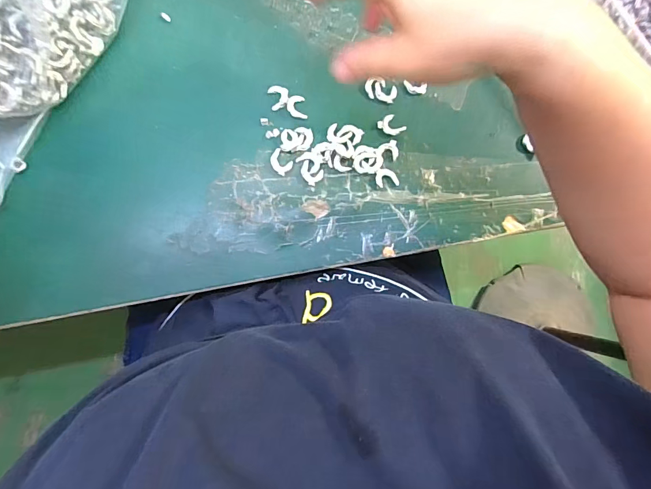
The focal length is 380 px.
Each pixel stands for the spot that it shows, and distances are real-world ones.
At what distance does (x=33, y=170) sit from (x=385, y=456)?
12.08 inches

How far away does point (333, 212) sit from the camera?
30.2 cm

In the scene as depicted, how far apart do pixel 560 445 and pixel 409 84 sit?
273 millimetres

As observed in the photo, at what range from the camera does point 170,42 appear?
297mm

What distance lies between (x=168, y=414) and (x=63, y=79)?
10.16 inches

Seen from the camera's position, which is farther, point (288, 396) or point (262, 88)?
point (262, 88)

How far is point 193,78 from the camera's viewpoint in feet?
0.977

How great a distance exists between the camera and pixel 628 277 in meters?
0.228

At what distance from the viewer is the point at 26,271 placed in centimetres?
27.9

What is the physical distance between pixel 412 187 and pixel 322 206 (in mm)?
77

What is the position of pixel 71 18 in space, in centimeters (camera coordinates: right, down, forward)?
(-17.9, -16.0, 26.5)

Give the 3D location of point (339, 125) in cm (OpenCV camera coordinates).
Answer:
(1.1, -9.7, 30.6)

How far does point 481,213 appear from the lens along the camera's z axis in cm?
31.5

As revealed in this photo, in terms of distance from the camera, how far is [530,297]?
998 mm

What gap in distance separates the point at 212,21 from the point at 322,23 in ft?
0.293

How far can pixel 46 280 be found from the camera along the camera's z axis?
0.279m

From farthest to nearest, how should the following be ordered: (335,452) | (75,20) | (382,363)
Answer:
(75,20) → (382,363) → (335,452)

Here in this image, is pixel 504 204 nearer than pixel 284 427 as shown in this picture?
No

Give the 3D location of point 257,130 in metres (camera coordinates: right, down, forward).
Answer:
(-0.054, -0.091, 0.299)

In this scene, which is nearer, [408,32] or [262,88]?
[408,32]

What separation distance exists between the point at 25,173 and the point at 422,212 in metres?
0.305

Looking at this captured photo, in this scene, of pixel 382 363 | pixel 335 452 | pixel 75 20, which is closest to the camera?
pixel 335 452

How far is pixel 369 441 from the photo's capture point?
0.147 m
